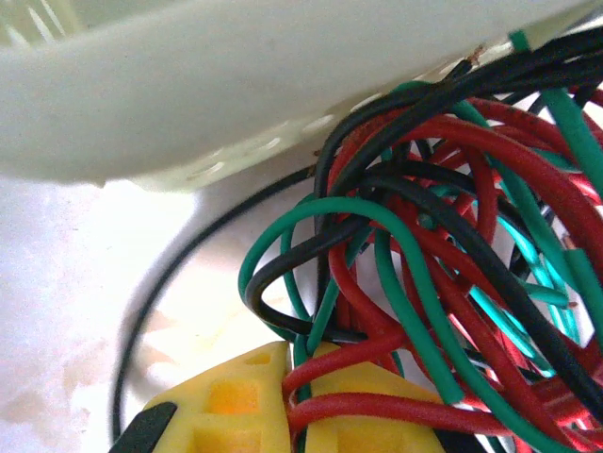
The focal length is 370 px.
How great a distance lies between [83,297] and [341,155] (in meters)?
0.077

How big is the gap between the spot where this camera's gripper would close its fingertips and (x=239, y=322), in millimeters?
22

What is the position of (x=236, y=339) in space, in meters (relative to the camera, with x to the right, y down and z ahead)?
(-0.016, 0.031, 0.104)

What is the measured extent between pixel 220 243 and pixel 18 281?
0.053 meters

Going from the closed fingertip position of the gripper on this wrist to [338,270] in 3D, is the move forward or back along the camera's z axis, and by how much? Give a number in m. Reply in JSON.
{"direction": "back", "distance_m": 0.017}

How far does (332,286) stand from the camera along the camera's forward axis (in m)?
0.082

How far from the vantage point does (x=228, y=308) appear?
0.344 ft

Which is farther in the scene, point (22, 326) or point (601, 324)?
point (22, 326)

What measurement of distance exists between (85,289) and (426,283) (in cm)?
8.7

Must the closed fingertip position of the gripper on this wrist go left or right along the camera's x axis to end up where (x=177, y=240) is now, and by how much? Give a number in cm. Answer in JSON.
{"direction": "left", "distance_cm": 3.4}

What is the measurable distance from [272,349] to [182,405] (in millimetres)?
27

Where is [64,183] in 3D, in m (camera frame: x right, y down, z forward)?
(-0.063, -0.013, 0.100)

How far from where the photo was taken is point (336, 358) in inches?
2.67

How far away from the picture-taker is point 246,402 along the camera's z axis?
0.072 m

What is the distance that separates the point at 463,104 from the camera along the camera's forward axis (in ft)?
0.225

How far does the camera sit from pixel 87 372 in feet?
0.318

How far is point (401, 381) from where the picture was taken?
2.81 inches

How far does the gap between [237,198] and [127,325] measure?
46 millimetres

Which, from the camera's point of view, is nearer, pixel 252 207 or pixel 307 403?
pixel 307 403

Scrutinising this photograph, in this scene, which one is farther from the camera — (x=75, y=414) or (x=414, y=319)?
(x=75, y=414)

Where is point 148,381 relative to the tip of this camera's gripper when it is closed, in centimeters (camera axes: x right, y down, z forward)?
(-4.0, 0.7, 0.6)

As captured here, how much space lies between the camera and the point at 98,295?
0.099m

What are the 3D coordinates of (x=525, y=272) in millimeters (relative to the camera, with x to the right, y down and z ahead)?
(69, 13, 110)

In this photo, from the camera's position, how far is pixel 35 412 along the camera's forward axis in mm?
94
